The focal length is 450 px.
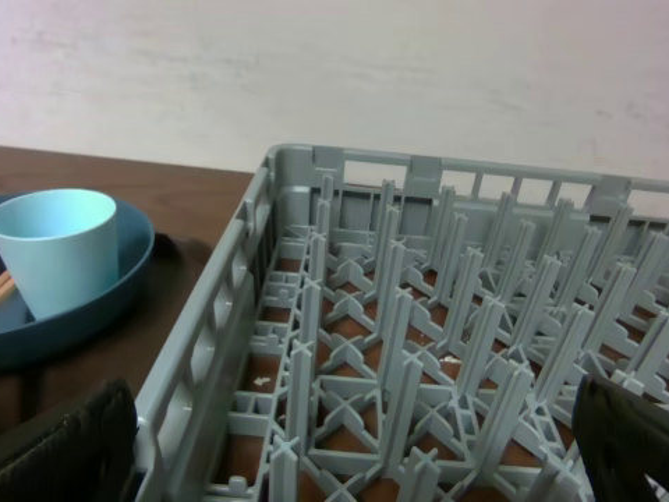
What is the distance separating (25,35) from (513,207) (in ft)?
1.96

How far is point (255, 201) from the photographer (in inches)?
13.13

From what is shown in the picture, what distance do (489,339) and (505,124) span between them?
0.36 meters

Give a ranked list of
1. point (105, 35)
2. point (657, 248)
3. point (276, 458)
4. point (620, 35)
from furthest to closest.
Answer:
point (105, 35) → point (620, 35) → point (657, 248) → point (276, 458)

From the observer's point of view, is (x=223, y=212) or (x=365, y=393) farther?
(x=223, y=212)

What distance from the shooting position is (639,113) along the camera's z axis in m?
0.53

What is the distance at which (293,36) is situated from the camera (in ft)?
1.71

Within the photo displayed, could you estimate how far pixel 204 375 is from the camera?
0.756 ft

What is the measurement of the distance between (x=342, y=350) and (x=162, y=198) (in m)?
0.32

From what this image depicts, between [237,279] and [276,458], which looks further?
[237,279]

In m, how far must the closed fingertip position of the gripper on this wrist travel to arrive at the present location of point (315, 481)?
0.17

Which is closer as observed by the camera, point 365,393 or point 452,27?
point 365,393

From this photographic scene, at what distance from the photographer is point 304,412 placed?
0.24 meters

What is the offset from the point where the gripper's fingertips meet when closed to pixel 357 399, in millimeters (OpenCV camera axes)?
(13, 59, 189)

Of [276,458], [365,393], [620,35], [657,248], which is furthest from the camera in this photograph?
[620,35]

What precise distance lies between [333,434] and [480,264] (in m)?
0.15

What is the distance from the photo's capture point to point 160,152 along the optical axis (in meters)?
0.61

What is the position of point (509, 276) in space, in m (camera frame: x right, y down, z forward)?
(0.154, 0.023, 0.394)

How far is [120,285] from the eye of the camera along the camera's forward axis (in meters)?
0.31

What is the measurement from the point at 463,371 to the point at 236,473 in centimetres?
15.1

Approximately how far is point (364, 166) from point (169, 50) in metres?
0.28

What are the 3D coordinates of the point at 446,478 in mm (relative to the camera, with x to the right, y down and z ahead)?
(62, 125, 247)

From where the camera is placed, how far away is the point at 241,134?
0.59m

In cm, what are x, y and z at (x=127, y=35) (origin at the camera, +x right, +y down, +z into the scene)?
(-24.5, -25.6, 53.7)

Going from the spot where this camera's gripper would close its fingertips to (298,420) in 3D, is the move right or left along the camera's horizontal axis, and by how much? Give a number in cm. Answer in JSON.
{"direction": "left", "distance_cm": 2.1}

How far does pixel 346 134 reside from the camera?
57.4cm

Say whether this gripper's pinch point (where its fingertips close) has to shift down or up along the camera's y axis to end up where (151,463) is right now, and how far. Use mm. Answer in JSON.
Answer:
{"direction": "down", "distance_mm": 45}
